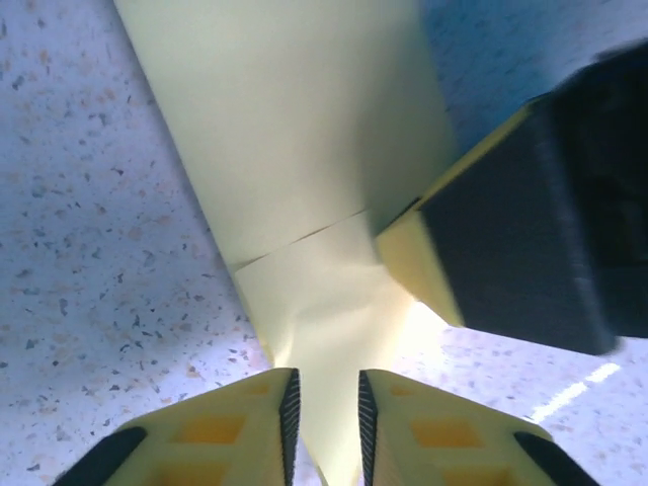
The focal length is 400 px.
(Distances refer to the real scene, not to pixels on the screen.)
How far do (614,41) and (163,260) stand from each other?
0.671ft

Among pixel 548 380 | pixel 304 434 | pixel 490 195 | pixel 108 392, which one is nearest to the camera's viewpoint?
pixel 490 195

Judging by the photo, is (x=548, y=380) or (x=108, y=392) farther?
(x=548, y=380)

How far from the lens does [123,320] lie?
0.12m

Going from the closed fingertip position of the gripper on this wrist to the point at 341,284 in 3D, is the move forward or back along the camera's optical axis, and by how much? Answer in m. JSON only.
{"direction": "forward", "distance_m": 0.048}

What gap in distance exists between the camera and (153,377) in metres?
0.12

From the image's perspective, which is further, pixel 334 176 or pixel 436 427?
pixel 334 176

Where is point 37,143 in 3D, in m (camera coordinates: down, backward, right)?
(-0.028, -0.110, -0.081)

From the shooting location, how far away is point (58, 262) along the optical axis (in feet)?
0.37

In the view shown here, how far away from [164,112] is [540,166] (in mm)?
104

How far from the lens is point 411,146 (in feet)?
0.47

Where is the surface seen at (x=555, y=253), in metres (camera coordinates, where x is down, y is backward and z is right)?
(0.002, -0.087, 0.052)

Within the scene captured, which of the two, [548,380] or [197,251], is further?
[548,380]

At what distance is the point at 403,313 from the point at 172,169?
0.313ft

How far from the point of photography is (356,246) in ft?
0.46

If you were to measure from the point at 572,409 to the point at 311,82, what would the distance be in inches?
7.22

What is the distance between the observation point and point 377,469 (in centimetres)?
6.5

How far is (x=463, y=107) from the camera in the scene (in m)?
0.15

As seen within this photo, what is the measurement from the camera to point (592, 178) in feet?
0.28

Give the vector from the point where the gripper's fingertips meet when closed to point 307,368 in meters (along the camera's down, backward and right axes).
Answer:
(0.010, -0.047, -0.007)

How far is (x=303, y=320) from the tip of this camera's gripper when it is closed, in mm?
46

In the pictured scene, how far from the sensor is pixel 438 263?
104 millimetres

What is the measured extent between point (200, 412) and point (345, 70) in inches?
4.51

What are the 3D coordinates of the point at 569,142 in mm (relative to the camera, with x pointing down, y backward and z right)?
(-21, -84, 53)

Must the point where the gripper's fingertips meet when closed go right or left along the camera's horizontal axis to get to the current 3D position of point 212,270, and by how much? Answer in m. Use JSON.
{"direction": "left", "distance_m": 0.037}

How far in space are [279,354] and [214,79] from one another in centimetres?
9.3

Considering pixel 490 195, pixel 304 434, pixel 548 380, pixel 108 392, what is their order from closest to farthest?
pixel 490 195
pixel 108 392
pixel 304 434
pixel 548 380
